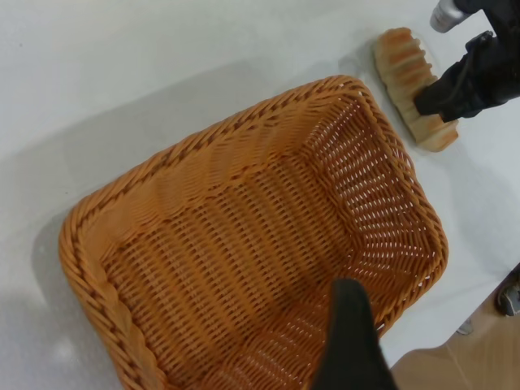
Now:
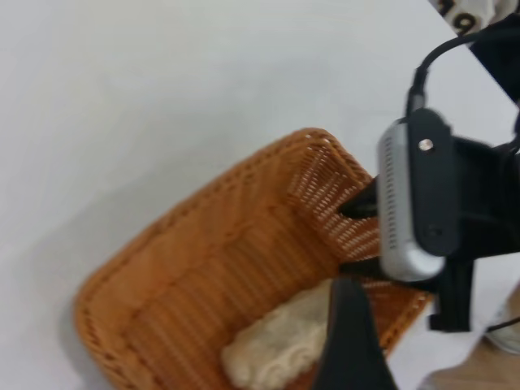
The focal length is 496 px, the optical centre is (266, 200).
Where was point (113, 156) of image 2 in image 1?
[119, 66]
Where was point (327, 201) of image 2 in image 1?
[345, 160]
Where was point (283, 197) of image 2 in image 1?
[298, 147]
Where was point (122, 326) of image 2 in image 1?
[107, 258]
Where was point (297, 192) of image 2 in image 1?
[313, 144]
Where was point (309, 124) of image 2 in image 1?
[335, 72]
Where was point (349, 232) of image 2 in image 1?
[361, 197]
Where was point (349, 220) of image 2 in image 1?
[364, 184]
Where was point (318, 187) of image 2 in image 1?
[339, 143]
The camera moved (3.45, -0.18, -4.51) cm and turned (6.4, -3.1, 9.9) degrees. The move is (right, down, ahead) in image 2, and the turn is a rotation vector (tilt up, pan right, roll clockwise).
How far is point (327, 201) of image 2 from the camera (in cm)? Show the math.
Match in image 1: (345, 160)
Lens distortion: small
Without the rotation = (345, 160) rotated by (-6.4, 3.1, -9.9) degrees = (369, 200)
Parallax in x = 369 - 327 = 42 px
Pixels from centre = 369 - 266 = 103 px
Depth = (focal length * move right - pixels from centre * move ahead) / parallax = (496 * 3.45 - 103 * (-4.51)) / 42 = (1711.2 - (-464.53)) / 42 = 2175.73 / 42 = 51.8 cm
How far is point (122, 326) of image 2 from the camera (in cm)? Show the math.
Match in image 1: (107, 258)
Lens distortion: small
Without the rotation = (107, 258) rotated by (-6.4, 3.1, -9.9) degrees = (150, 338)
Parallax in x = 150 - 122 = 28 px
Pixels from centre = 150 - 266 = -116 px
Depth = (focal length * move right - pixels from centre * move ahead) / parallax = (496 * 3.45 - (-116) * (-4.51)) / 28 = (1711.2 - 523.16) / 28 = 1188.04 / 28 = 42.4 cm
